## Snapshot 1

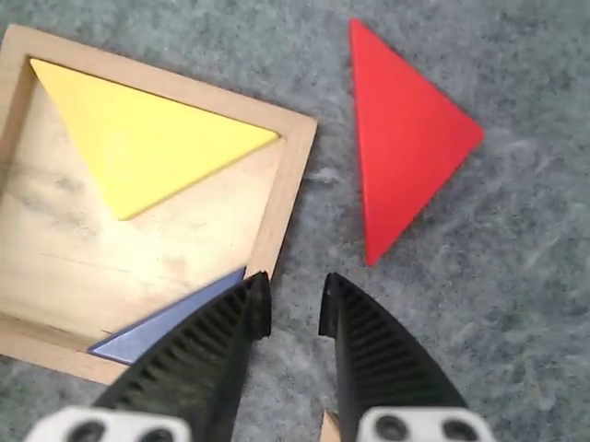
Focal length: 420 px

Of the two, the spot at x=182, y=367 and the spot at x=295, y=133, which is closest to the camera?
The spot at x=182, y=367.
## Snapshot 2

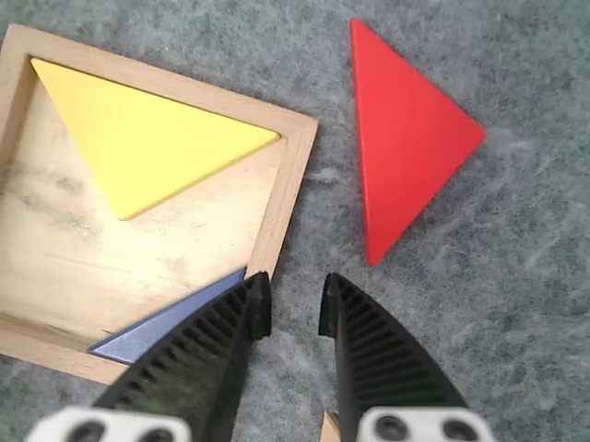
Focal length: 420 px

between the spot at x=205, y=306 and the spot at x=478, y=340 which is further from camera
The spot at x=478, y=340.
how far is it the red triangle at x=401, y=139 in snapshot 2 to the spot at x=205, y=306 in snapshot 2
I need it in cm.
10.0 cm.
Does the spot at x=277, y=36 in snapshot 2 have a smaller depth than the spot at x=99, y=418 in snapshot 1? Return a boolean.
False
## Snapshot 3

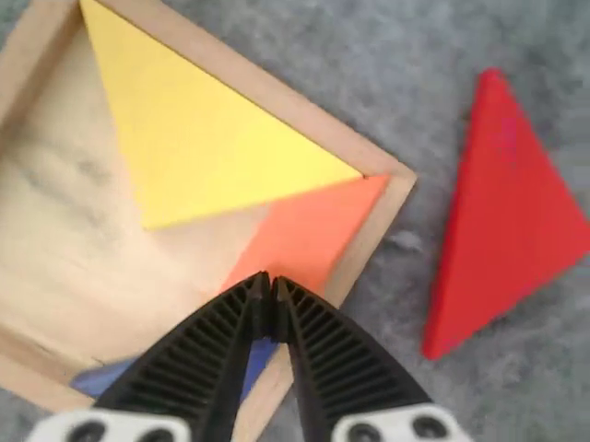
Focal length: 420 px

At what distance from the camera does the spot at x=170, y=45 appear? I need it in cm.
12.4 cm.
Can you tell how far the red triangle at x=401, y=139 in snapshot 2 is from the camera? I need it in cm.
16.2 cm.
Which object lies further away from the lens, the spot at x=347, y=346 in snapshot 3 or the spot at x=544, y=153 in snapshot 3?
The spot at x=544, y=153 in snapshot 3.
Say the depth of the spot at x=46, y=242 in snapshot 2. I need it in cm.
16.8 cm.
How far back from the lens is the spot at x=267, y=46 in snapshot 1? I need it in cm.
17.0 cm.
